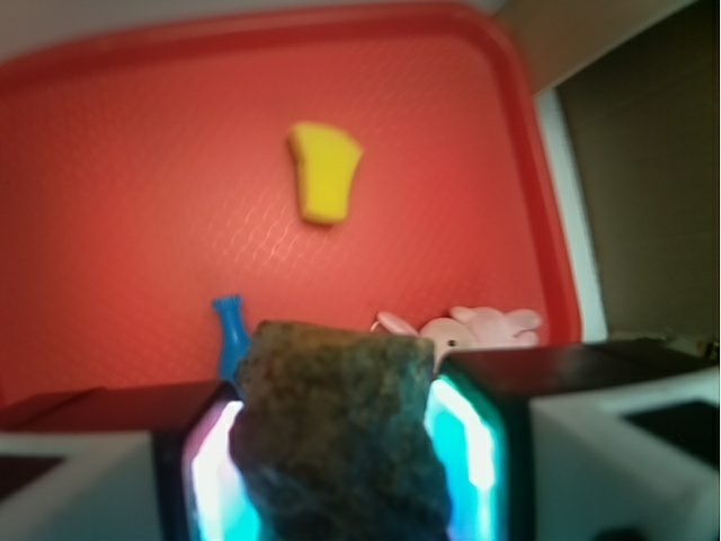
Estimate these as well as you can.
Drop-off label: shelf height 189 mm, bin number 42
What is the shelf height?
189 mm
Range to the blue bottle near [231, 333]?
219 millimeters.
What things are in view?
A red tray, a yellow object, a blue bottle-shaped object, a pink bunny and a dark brown, rock-like object between the gripper's jaws.
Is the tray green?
No, it's red.
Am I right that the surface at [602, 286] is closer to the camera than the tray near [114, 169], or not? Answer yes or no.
No.
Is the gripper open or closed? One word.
Open
